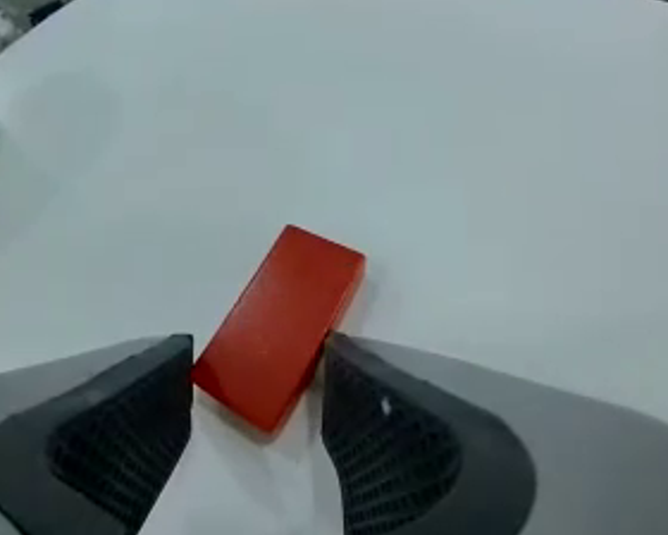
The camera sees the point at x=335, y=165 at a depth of 0.16 metres.
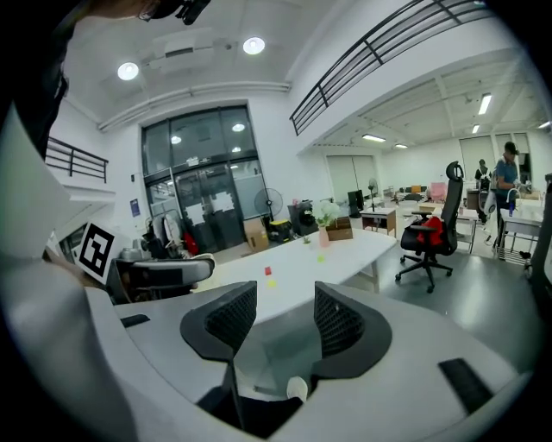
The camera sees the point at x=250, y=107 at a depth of 3.30 metres.
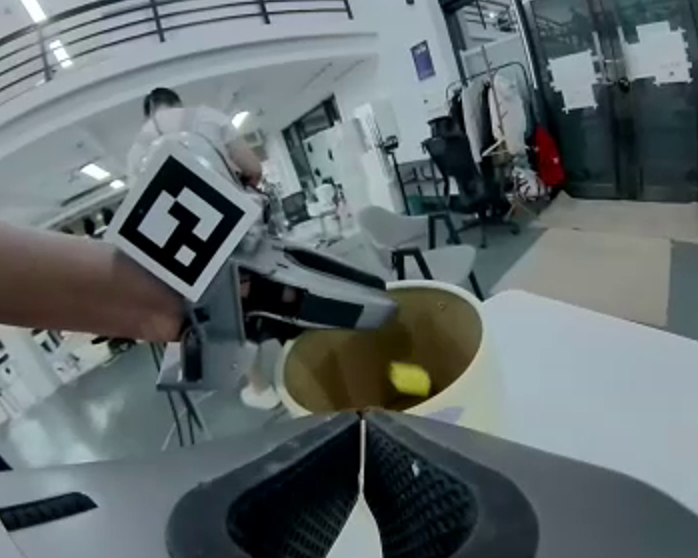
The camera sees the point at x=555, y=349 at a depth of 0.38 metres.
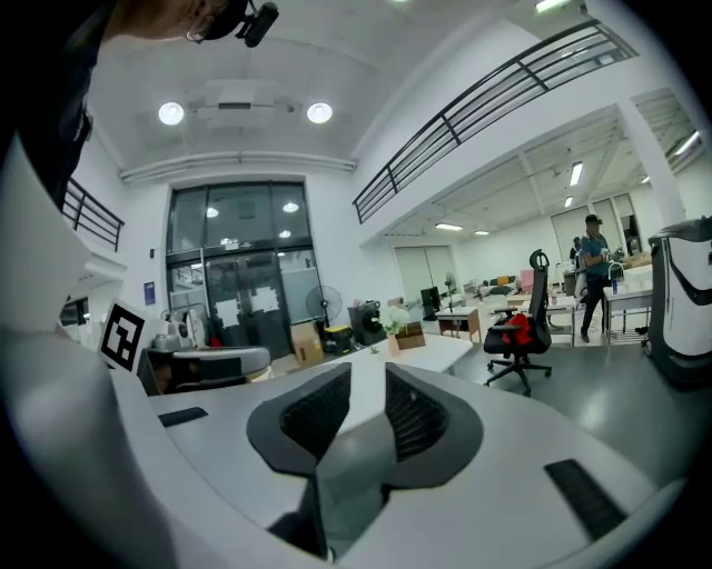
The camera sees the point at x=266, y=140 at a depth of 3.13 metres.
